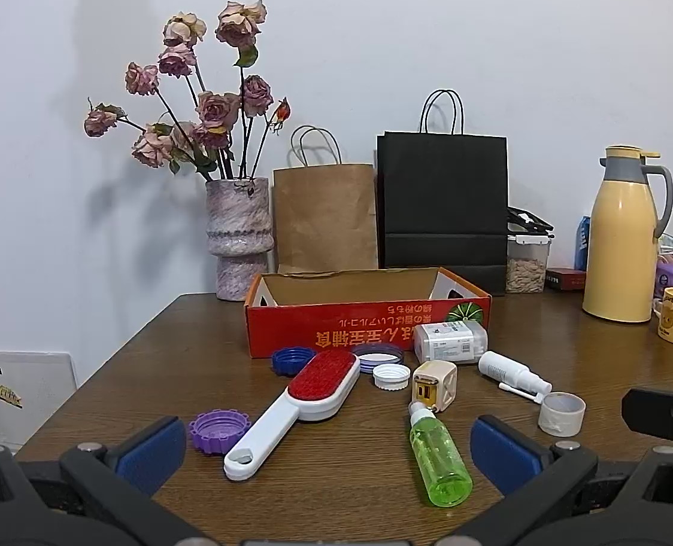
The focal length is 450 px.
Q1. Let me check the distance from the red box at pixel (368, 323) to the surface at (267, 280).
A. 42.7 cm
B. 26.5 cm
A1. B

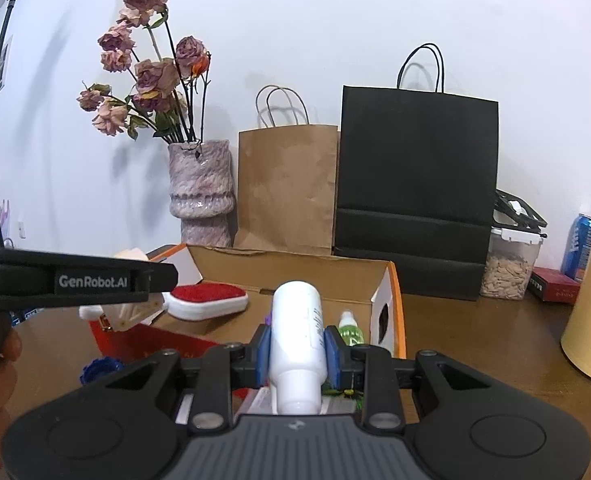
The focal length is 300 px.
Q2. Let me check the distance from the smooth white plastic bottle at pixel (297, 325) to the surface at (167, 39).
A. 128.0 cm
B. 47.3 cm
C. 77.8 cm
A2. C

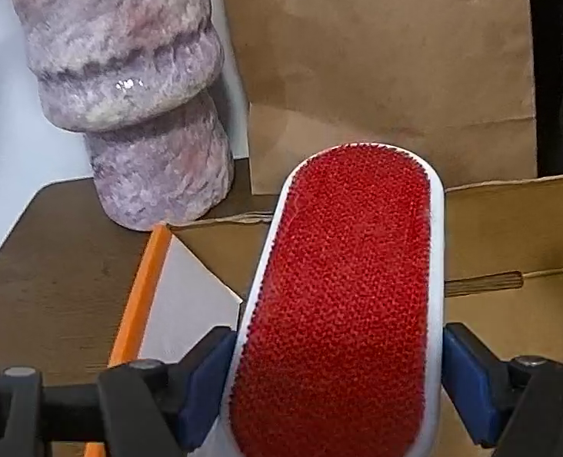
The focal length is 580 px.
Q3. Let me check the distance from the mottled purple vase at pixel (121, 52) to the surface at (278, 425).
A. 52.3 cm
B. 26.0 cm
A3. B

